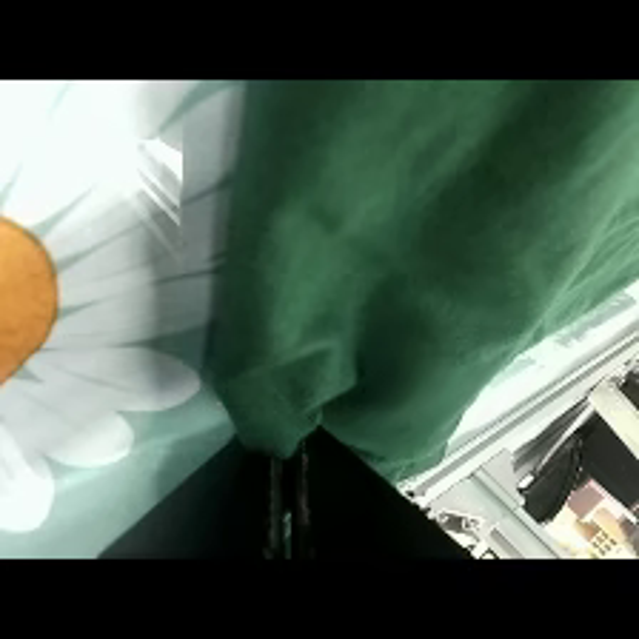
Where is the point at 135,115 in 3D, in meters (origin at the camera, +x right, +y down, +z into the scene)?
(-0.022, -0.029, 0.091)

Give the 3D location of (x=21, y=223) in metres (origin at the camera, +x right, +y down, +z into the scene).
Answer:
(-0.037, -0.014, 0.091)

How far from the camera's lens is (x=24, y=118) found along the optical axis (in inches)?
3.24

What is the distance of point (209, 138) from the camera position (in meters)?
0.101

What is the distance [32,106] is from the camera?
8.2cm

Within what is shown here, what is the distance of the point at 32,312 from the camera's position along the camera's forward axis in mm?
102

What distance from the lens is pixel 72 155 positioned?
9.0cm

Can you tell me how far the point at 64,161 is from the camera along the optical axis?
3.51 inches

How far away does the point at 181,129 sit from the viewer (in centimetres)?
9.7

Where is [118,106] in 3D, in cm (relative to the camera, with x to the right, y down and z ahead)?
(-2.3, -2.9, 8.9)

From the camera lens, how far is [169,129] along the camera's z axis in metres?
0.096

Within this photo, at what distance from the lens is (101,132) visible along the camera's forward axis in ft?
0.295
